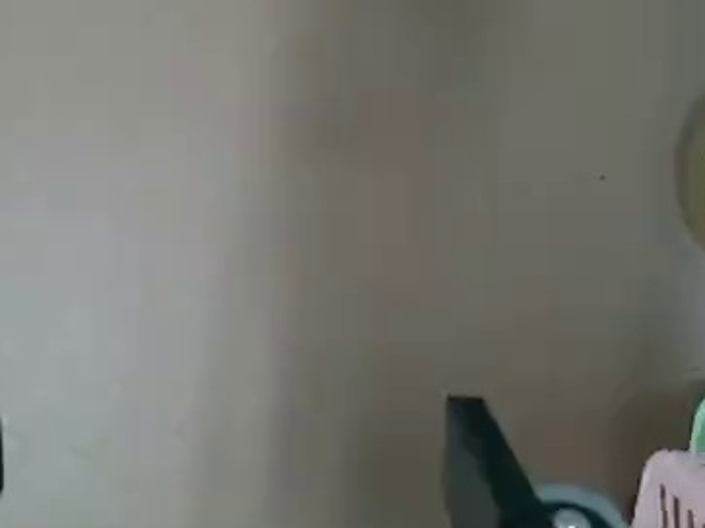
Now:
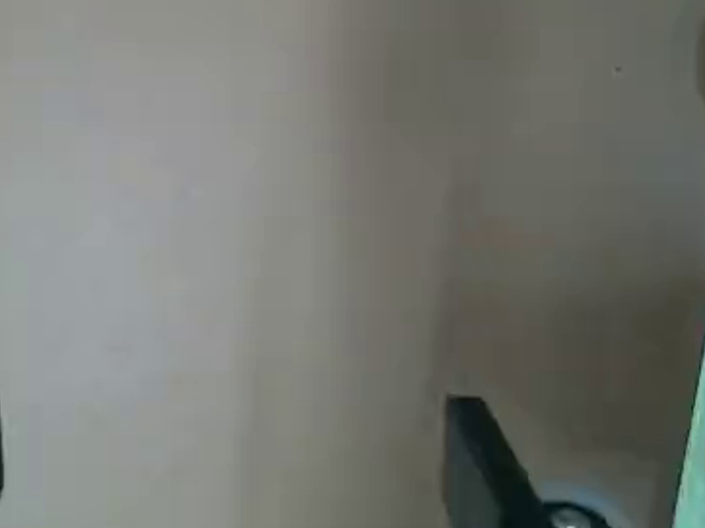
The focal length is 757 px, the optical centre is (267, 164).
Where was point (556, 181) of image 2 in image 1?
[538, 286]
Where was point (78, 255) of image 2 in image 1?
[52, 353]
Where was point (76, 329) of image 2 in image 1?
[46, 430]
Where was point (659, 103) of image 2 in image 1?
[639, 211]
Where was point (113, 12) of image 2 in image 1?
[98, 106]
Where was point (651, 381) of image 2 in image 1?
[633, 491]
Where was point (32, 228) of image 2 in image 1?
[4, 324]
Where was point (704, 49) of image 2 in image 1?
[681, 159]
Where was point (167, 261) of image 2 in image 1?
[144, 361]
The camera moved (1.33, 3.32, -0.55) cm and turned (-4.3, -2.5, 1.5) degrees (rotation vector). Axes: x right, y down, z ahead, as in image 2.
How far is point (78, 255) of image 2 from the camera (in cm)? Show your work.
In image 1: (52, 353)
Lens distortion: small
Without the rotation = (52, 353) rotated by (4.3, 2.5, -1.5) degrees = (95, 297)
Disparity in y = 297 - 255 = 42 px
Pixels from centre = 297 - 164 = 133 px
Depth = (focal length * move down - pixels from centre * move ahead) / disparity = (757 * 3.32 - 133 * (-0.55)) / 42 = (2513.24 - (-73.15)) / 42 = 2586.39 / 42 = 61.6 cm
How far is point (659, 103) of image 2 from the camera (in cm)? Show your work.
In image 1: (639, 211)
Lens distortion: small
Without the rotation = (639, 211) rotated by (4.3, 2.5, -1.5) degrees = (681, 144)
Disparity in y = 144 - 103 = 41 px
Pixels from centre = 144 - 164 = -20 px
Depth = (focal length * move down - pixels from centre * move ahead) / disparity = (757 * 3.32 - (-20) * (-0.55)) / 41 = (2513.24 - 11) / 41 = 2502.24 / 41 = 61.0 cm
